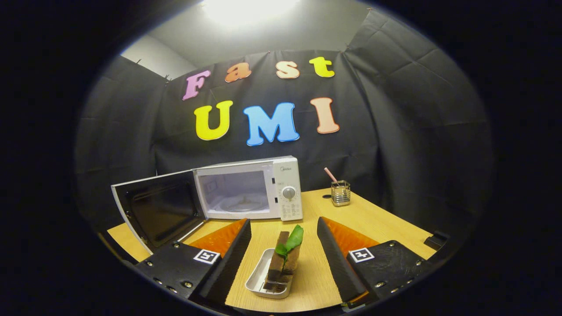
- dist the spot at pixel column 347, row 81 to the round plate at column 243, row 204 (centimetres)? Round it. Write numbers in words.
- One hundred ten centimetres.
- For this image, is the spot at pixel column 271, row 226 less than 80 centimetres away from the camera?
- Yes.
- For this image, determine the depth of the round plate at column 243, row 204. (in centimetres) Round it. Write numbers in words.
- Fifty-nine centimetres.
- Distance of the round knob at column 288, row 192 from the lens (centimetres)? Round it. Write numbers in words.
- Forty-four centimetres.
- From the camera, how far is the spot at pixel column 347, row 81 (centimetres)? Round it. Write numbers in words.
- Eighty centimetres.
